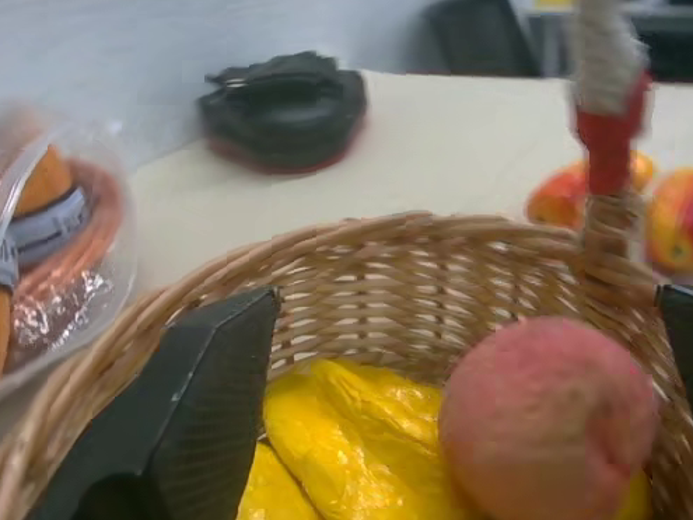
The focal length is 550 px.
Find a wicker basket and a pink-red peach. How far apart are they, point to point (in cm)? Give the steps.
Wicker basket: at (378, 264), depth ≈ 23.2 cm
Pink-red peach: at (548, 426), depth ≈ 15.2 cm
Gap across the image ≈ 6.7 cm
Depth gap = 23.2 − 15.2 = 8.0 cm
Straight-line distance = √(gap across the image² + depth gap²) = √(6.7² + 8.0²) = 10.4 cm
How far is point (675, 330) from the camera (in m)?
0.097
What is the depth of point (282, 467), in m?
0.201
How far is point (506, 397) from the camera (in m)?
0.161
